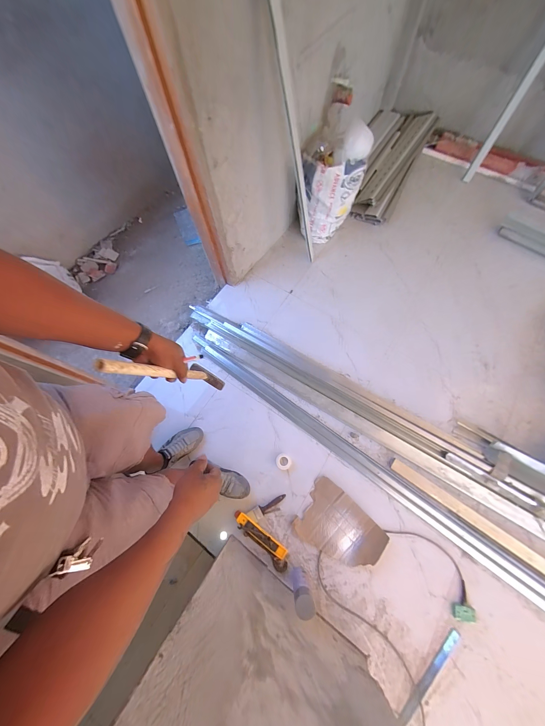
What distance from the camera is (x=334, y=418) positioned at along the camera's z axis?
1.131 meters

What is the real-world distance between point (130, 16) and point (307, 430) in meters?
1.279

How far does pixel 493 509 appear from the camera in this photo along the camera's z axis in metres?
0.996

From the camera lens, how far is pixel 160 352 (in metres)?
0.465

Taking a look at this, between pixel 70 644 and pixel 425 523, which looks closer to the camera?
pixel 70 644

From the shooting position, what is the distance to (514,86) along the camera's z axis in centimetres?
164.3

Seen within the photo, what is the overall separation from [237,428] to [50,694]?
92.8 cm

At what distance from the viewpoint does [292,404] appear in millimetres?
1167

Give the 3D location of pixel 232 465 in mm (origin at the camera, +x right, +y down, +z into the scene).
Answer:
(-172, 444, 1082)

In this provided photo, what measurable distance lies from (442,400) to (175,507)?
122.6 centimetres

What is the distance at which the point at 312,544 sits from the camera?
97.8cm

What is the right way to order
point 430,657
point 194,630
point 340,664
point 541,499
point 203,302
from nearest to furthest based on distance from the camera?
point 194,630 < point 340,664 < point 430,657 < point 541,499 < point 203,302

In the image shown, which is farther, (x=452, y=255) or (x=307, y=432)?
(x=452, y=255)

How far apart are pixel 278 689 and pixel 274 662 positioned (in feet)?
0.201

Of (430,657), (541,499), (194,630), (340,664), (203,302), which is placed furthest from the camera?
(203,302)

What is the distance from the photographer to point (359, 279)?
143.1 centimetres

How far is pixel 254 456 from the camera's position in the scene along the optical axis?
110.1 cm

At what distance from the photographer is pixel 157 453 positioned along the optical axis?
3.239 feet

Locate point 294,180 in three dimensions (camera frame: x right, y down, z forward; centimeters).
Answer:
(10.9, -88.8, 121.2)

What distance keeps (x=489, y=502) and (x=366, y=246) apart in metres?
1.382

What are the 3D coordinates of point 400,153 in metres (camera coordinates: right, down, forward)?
(0.841, -1.378, 1.635)

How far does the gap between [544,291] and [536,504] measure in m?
1.116

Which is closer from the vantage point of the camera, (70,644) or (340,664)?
(70,644)
